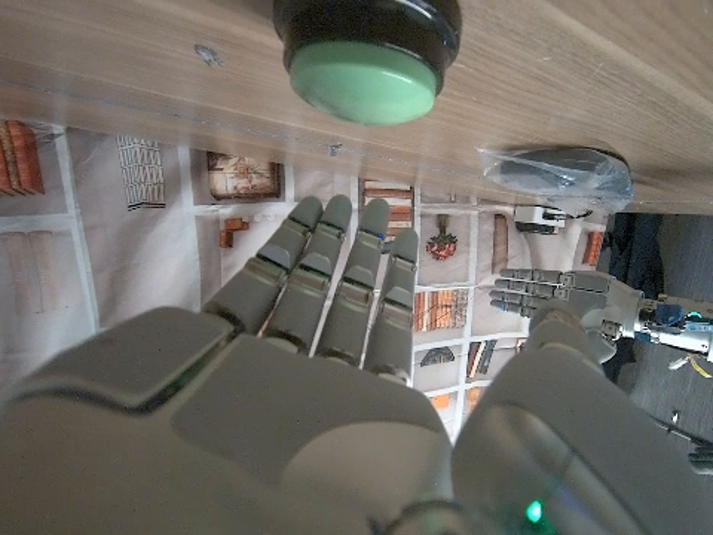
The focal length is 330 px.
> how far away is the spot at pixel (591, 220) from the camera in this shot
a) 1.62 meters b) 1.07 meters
b
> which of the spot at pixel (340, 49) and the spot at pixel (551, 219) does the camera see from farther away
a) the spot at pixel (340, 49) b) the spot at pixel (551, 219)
b
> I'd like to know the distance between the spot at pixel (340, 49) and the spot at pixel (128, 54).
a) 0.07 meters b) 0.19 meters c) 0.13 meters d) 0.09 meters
b
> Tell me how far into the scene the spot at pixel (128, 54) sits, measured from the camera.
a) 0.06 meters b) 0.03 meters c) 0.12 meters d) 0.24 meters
d
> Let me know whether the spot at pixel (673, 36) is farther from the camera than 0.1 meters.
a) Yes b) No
a
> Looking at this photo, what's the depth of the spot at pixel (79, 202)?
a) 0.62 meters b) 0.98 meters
a
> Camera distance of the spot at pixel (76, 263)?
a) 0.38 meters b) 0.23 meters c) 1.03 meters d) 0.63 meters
d
